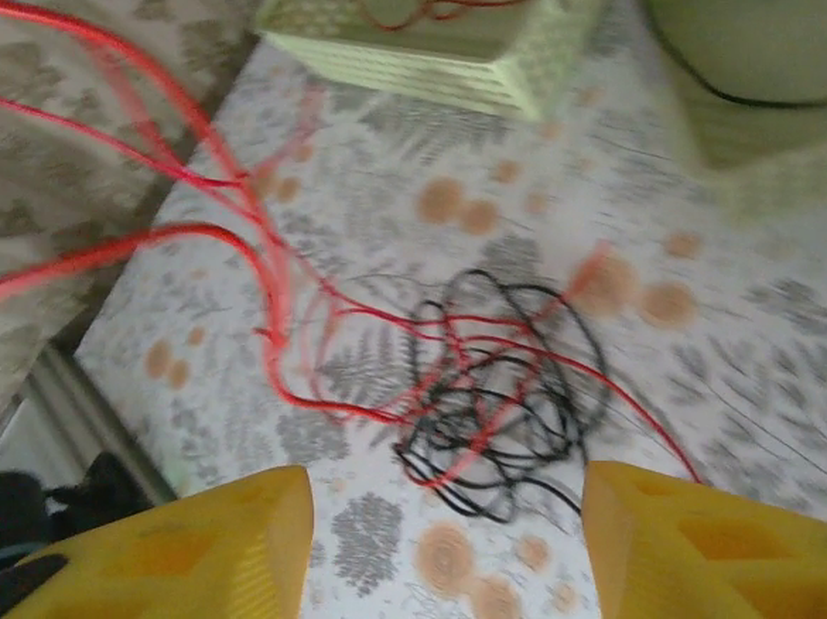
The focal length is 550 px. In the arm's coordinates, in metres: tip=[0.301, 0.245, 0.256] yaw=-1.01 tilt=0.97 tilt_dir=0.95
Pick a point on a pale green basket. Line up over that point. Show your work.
Pale green basket: pixel (498, 61)
Going straight down, the gripper lands at: (669, 511)
Error right in the picture: about -0.040 m
Error up in the picture: about 0.253 m
Picture right, in the arm's axes = (cos(yaw), sin(yaw)) = (cos(-1.01), sin(-1.01)) = (0.532, -0.847)
Picture up, in the arm's axes = (-sin(yaw), cos(yaw)) = (0.847, 0.532)
Move = error right * picture right + error up * picture up = -0.040 * (0.532, -0.847) + 0.253 * (0.847, 0.532) = (0.193, 0.168) m
Target = tip + move = (0.301, 0.245) + (0.193, 0.168) = (0.494, 0.413) m
Length of the move = sqrt(0.193^2 + 0.168^2) = 0.256 m
Lined up to begin with (within 0.02 m)? 0.256 >= 0.02, so no
